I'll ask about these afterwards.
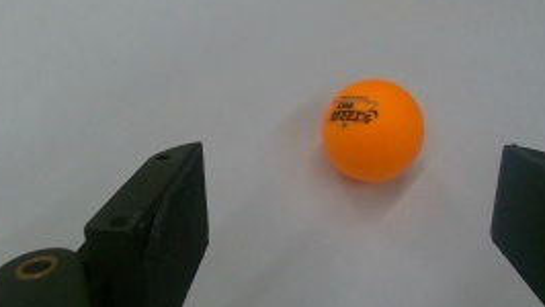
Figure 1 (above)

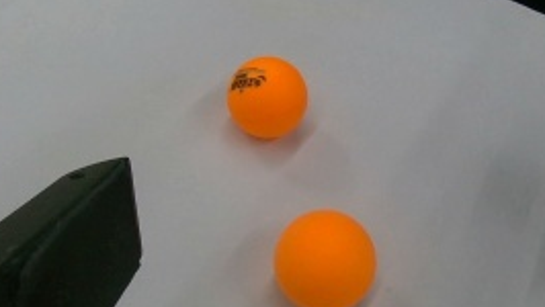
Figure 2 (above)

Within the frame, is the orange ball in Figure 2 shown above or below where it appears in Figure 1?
below
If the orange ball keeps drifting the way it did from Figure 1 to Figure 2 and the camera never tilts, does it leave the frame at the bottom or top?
bottom
